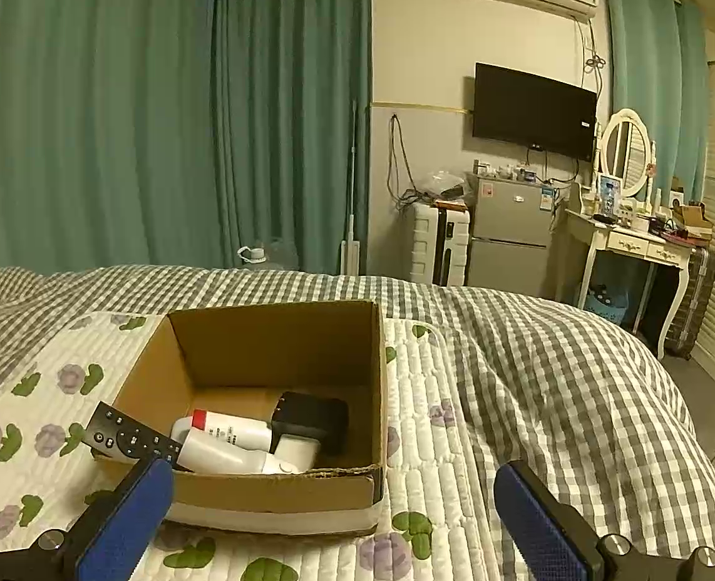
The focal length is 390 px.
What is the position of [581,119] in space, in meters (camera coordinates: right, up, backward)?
(1.252, 1.007, -1.759)

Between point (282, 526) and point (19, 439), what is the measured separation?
31.8 centimetres

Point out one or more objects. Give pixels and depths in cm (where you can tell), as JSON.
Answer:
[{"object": "cardboard box", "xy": [272, 493], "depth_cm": 21.8}, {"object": "red cap", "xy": [199, 419]}, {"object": "checked bedspread", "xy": [574, 377], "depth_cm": 32.1}, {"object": "black remote", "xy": [130, 437], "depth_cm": 23.5}, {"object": "black case", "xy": [313, 417], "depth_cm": 33.5}]

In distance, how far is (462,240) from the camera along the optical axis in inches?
69.54

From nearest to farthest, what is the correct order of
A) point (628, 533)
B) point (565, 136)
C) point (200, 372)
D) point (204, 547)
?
point (628, 533) → point (204, 547) → point (200, 372) → point (565, 136)

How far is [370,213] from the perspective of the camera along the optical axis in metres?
2.216

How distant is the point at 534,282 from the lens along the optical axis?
1.849 m

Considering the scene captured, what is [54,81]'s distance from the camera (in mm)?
863

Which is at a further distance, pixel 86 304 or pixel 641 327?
pixel 641 327

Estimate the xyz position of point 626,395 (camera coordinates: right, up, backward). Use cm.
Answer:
(24.1, -8.2, -27.3)

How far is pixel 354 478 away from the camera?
0.213 m

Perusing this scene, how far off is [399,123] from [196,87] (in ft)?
3.753

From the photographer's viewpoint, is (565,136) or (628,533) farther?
(565,136)

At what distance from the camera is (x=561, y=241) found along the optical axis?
76.28 inches

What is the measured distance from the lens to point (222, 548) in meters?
0.250

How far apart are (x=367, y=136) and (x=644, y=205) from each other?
1664 millimetres

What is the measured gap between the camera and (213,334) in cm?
37.9

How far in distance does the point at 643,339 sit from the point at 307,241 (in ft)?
7.225
